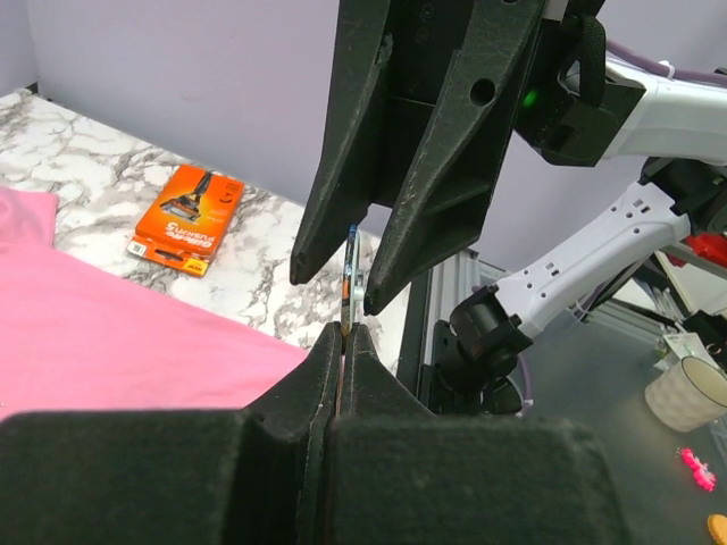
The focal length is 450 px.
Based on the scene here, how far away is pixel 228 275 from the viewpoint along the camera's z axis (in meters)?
0.592

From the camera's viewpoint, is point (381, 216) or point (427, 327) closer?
point (427, 327)

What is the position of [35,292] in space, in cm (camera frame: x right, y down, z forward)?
(-35.5, 1.6, 47.2)

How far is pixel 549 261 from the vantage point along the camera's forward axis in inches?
19.00

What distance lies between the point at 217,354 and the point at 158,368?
2.45 inches

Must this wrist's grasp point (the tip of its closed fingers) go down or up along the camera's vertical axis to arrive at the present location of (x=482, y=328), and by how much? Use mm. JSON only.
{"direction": "down", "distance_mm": 38}

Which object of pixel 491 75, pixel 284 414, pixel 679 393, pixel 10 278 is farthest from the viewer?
pixel 679 393

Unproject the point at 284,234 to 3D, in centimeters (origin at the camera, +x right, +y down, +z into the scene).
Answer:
(-12.8, -6.8, 69.3)

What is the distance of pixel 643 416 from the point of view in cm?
68.1

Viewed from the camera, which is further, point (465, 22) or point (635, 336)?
point (635, 336)

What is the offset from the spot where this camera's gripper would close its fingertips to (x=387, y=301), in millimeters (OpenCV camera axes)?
(14, -11, 2)

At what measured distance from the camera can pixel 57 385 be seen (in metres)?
0.415

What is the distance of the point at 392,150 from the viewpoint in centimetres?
19.6

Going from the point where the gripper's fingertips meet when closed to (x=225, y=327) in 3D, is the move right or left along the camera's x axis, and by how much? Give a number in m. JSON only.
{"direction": "left", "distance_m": 0.161}

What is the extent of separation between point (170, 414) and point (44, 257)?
0.590 m

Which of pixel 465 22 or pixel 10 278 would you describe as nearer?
pixel 465 22

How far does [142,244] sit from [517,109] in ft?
1.720

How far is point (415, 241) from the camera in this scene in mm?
154

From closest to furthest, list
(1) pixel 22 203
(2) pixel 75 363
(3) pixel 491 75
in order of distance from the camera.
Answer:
(3) pixel 491 75 → (2) pixel 75 363 → (1) pixel 22 203

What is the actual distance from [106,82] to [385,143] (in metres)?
0.760

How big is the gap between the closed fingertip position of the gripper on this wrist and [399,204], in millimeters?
46

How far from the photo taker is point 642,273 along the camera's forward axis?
1.051m

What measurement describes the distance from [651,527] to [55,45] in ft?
3.652

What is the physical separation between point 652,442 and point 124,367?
71.3cm

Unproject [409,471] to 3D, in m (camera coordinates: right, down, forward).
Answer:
(0.003, 0.014, 0.031)

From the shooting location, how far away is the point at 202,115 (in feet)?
2.460

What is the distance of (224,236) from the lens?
63.7cm
